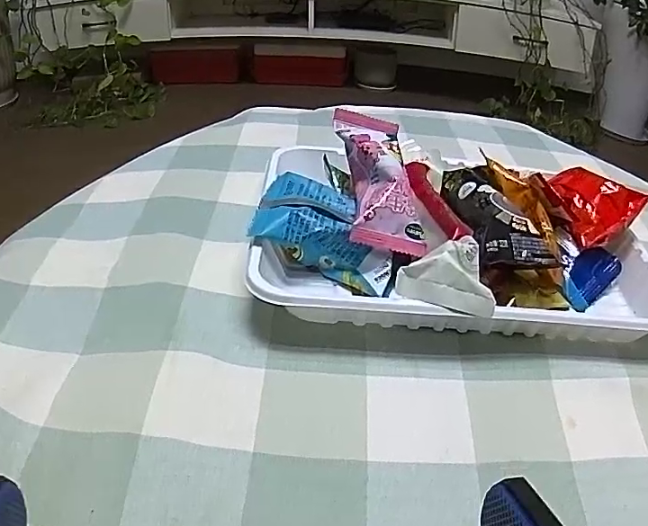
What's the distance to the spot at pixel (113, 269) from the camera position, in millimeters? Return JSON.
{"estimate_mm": 341}
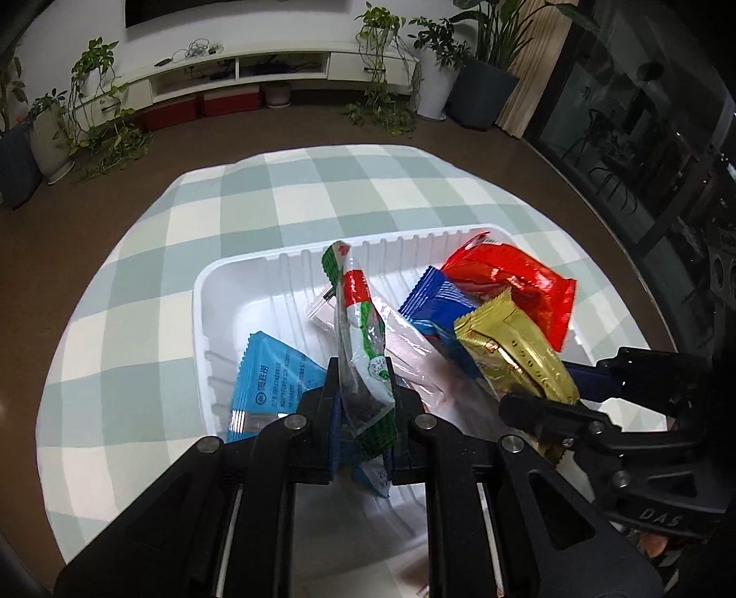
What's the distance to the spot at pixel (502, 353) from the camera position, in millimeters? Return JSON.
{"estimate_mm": 127}
